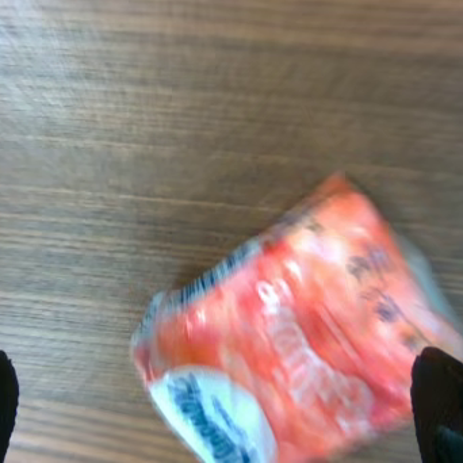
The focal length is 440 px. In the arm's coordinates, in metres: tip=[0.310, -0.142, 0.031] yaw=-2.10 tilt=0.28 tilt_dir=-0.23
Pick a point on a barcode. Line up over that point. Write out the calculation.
Barcode: pixel (202, 282)
Spot straight below the gripper: (217, 344)
Gap right in the picture ~ -0.004 m
Gap up in the picture ~ 0.014 m
Picture right, in the arm's axes = (cos(yaw), sin(yaw)) = (cos(-2.10), sin(-2.10)) = (-0.505, -0.863)
Picture up, in the arm's axes = (-sin(yaw), cos(yaw)) = (0.863, -0.505)
Move = gap right * picture right + gap up * picture up = -0.004 * (-0.505, -0.863) + 0.014 * (0.863, -0.505) = (0.014, -0.004) m
New position = tip + move = (0.310, -0.142) + (0.014, -0.004) = (0.324, -0.146) m
Distance to move = sqrt(0.014**2 + (-0.004)**2) = 0.015 m
Already lined up (within 0.02 m)? 0.015 < 0.02, so yes
